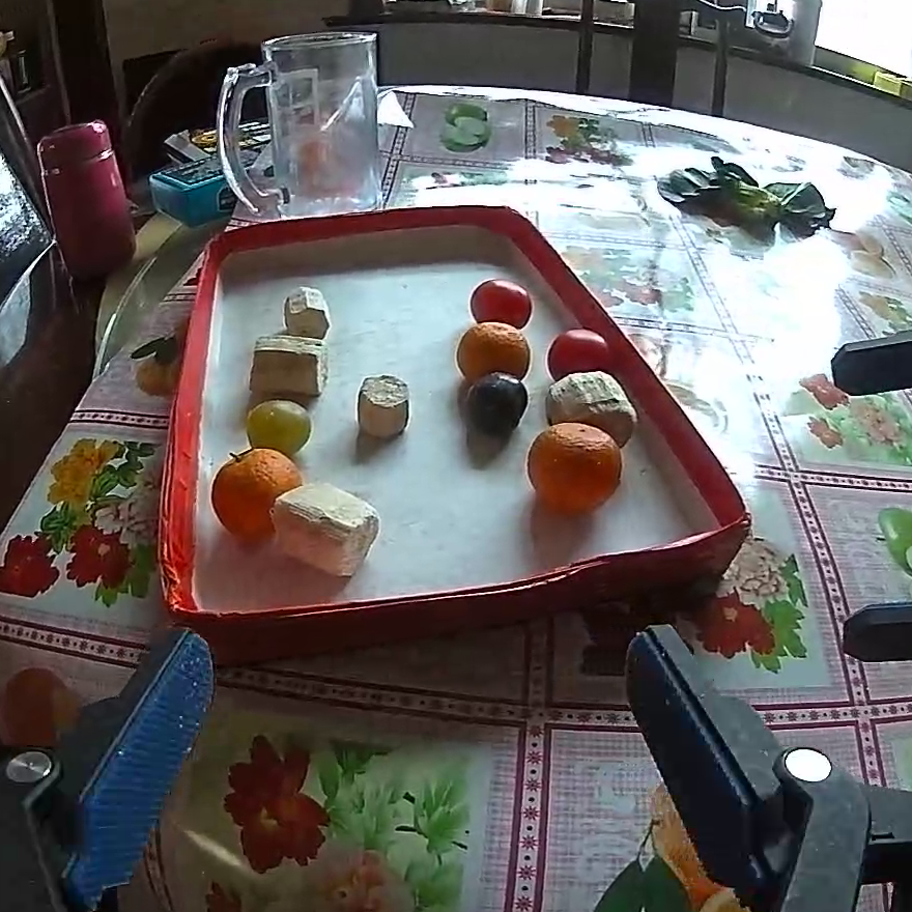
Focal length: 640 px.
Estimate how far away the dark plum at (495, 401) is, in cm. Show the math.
Actual span: about 2.9 cm
Opposite edges: (479, 434), (509, 375)
Span in pixels = sqrt((509 - 479)^2 + (434 - 375)^2) = 66 px
Distance = focal length * actual span / span in pixels = 640 * 2.9 / 66 = 28.1 cm
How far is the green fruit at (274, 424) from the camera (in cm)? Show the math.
Actual span: about 2.8 cm
Opposite edges: (247, 418), (310, 434)
Span in pixels = sqrt((310 - 247)^2 + (434 - 418)^2) = 65 px
Distance = focal length * actual span / span in pixels = 640 * 2.8 / 65 = 27.6 cm
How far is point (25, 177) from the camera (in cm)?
73.0
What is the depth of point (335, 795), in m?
0.17
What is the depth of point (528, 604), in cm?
20.1
